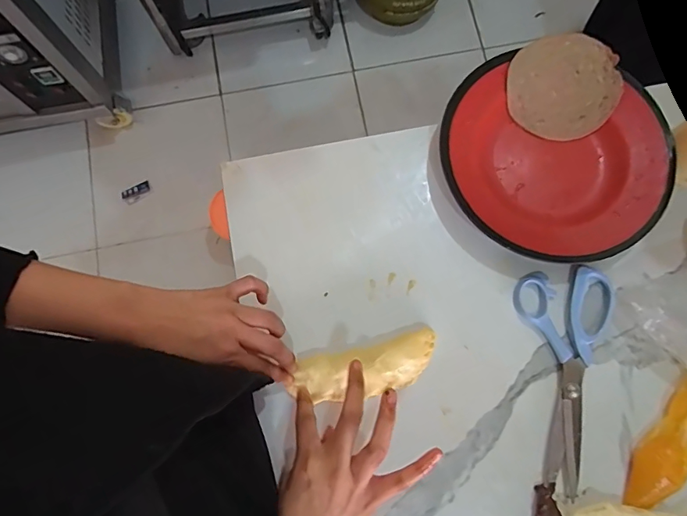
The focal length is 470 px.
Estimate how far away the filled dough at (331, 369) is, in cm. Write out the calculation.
Endpoints: (286, 388), (434, 347)
Real size: about 13.6 cm
Size in pixels = sqrt((434 - 286)^2 + (388 - 347)^2) = 154 px
Depth = focal length * real size / size in pixels = 470 * 13.6 / 154 = 41.5 cm
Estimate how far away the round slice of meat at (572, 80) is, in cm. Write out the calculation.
Endpoints: (506, 86), (623, 86)
Real size: about 11.5 cm
Size in pixels = 623 - 506 = 117 px
Depth = focal length * real size / size in pixels = 470 * 11.5 / 117 = 46.2 cm
